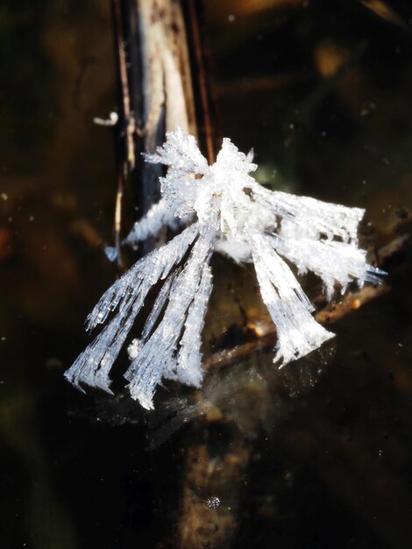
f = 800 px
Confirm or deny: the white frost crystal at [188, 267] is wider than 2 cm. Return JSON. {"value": true}
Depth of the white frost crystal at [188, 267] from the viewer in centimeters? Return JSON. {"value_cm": 7.2}
